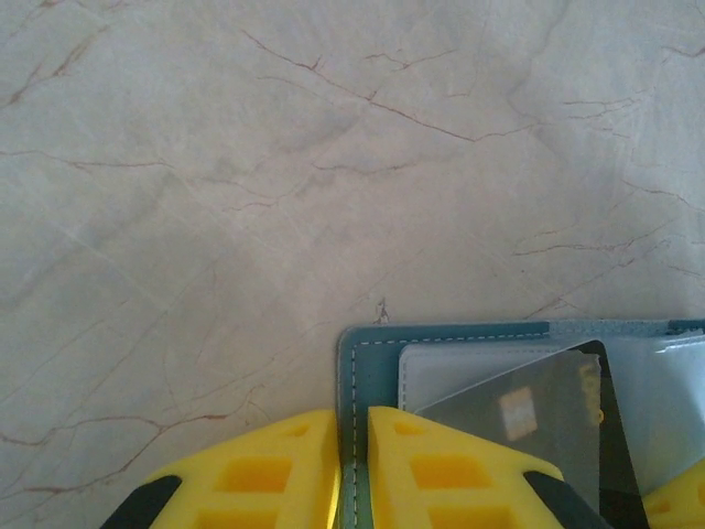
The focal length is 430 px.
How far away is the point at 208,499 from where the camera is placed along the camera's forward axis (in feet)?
0.19

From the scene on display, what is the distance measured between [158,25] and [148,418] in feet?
0.25

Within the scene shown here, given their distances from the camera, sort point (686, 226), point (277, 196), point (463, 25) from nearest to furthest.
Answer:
point (277, 196) < point (463, 25) < point (686, 226)

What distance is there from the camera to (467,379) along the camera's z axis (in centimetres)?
10.2

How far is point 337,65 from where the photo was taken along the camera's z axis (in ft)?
0.32

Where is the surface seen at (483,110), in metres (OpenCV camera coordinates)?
(0.036, -0.041, 0.113)

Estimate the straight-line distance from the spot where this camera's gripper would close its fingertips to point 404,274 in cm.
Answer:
3.7

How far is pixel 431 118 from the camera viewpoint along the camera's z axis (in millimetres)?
107

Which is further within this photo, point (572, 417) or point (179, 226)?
point (572, 417)

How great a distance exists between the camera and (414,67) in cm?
10.6

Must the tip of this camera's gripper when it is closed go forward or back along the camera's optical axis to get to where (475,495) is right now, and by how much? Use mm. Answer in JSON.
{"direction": "back", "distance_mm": 35}

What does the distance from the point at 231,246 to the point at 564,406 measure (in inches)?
3.72

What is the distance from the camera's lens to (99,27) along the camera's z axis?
7.9 cm

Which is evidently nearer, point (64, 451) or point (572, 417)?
point (64, 451)

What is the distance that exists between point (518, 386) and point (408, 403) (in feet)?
0.10

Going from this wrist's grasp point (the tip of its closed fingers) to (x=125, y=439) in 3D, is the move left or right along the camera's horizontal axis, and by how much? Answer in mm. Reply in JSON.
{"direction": "left", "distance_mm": 41}

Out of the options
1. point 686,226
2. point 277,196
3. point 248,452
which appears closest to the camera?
point 248,452

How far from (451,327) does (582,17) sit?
105 millimetres

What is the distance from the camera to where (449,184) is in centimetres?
10.8

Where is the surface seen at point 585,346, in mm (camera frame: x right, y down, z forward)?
(66, 22, 118)

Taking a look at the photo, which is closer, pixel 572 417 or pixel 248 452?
pixel 248 452

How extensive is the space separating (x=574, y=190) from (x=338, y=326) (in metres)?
0.08

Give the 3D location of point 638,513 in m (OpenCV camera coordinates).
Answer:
(0.078, 0.066, 0.115)

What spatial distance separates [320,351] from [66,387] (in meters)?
0.05

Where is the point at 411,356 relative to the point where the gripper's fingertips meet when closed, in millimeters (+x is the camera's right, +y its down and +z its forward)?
(14, -15, 5)

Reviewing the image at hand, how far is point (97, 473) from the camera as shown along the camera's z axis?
0.249 feet

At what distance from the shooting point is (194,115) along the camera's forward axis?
0.280ft
